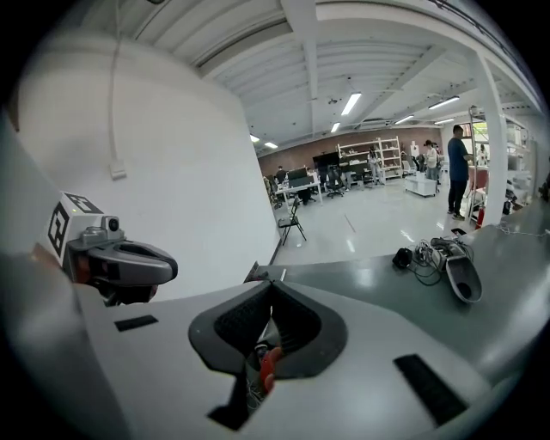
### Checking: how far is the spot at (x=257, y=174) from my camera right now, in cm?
Close to 206.4 centimetres.

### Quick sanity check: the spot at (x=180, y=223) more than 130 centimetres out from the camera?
Nope.

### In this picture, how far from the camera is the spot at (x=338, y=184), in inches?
It's 177.0 inches away.

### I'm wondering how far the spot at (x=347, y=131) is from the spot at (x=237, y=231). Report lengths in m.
I get 5.600 metres.

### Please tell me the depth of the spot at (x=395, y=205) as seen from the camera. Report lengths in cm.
259.1 centimetres, roughly.

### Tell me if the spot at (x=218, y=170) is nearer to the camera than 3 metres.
Yep.

